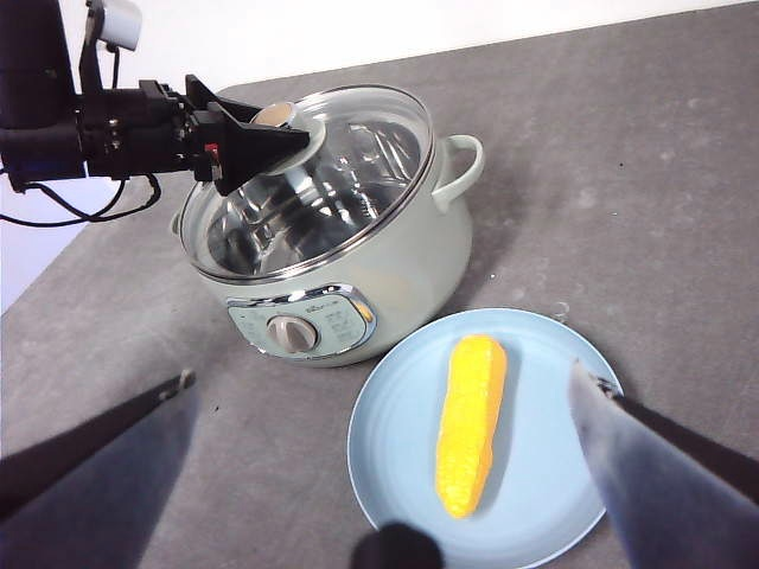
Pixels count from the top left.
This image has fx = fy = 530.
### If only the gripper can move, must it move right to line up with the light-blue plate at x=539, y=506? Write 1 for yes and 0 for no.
1

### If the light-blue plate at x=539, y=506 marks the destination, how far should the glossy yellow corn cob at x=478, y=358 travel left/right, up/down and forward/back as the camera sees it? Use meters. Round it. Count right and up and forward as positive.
0.03, -0.09, -0.05

